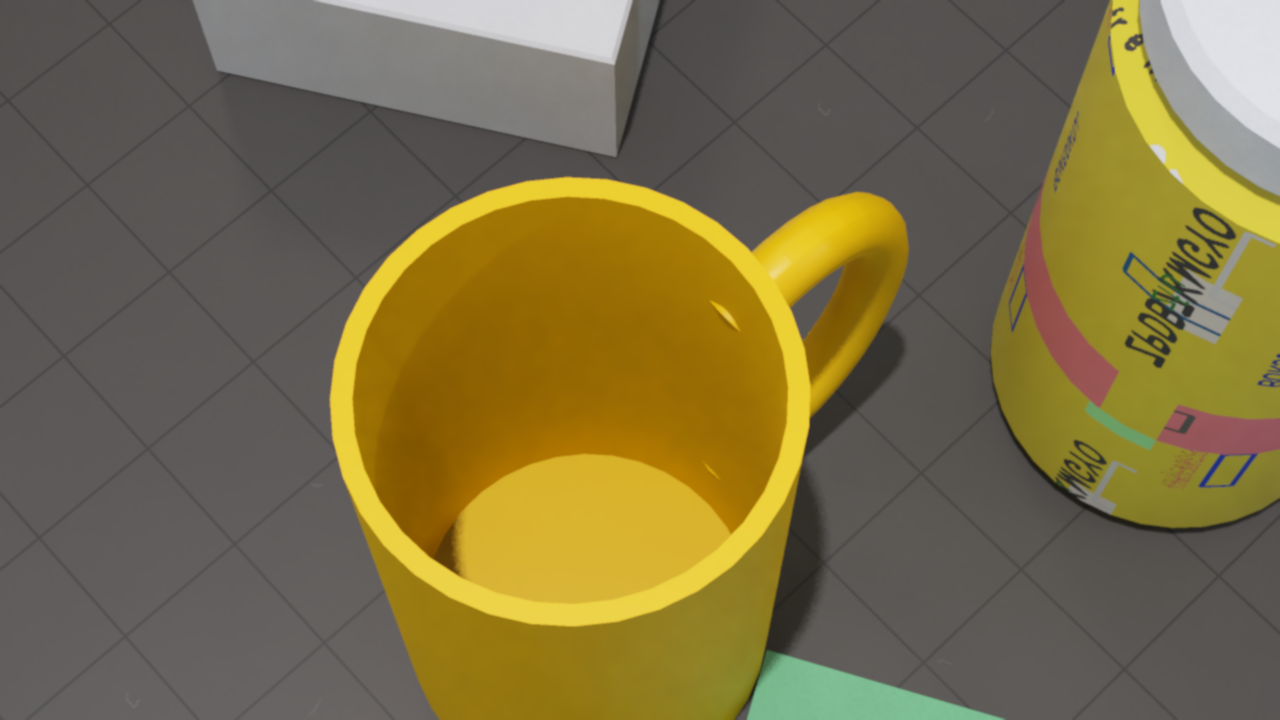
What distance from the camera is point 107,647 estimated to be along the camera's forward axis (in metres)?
0.417

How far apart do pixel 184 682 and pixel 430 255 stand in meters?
0.127

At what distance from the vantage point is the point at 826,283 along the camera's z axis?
1.456 ft

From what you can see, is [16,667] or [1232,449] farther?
[16,667]

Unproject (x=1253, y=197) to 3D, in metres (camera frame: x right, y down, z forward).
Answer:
(0.082, -0.022, 0.309)

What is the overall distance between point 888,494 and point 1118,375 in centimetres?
6.9

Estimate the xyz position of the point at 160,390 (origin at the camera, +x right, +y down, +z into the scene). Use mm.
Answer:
(-91, 6, 436)

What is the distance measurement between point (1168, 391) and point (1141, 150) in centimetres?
5.9

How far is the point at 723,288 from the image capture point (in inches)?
13.08

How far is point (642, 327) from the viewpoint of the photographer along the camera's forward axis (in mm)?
366

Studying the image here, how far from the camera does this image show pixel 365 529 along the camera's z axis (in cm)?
31.8

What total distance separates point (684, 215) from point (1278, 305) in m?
0.085

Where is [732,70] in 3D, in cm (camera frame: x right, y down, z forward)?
(1.9, -5.8, 46.1)

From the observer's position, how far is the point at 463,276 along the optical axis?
1.111 feet

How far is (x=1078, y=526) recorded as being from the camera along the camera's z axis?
426 mm

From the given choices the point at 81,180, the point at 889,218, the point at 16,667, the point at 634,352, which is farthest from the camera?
the point at 81,180

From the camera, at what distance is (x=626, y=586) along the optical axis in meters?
0.417

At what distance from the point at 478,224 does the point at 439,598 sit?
0.054 m

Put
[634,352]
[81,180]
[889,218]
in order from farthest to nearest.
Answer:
[81,180]
[634,352]
[889,218]

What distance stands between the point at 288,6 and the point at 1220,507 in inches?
7.60

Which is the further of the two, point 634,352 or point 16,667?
point 16,667

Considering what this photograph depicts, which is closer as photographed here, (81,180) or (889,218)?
(889,218)

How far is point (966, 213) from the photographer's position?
44.9cm
